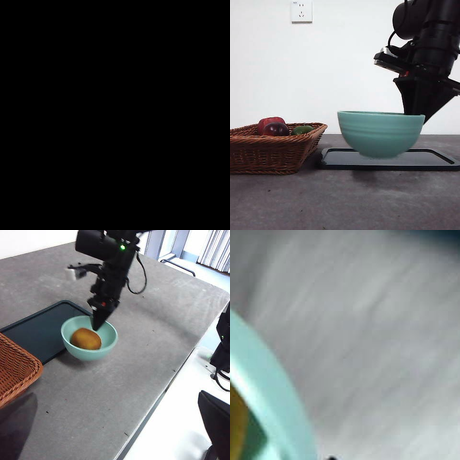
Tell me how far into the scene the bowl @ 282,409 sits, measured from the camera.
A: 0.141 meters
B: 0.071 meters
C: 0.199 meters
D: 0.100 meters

D

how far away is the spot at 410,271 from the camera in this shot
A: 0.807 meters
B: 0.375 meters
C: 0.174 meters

C

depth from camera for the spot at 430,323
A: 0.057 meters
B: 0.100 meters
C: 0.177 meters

C

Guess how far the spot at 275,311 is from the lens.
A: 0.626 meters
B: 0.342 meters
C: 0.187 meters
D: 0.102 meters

C

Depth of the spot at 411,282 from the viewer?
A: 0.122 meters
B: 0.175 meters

B

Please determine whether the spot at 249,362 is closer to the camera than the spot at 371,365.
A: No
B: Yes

B

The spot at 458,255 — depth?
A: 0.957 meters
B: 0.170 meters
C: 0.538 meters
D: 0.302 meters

B

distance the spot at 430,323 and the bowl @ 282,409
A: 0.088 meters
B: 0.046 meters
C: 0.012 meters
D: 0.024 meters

A

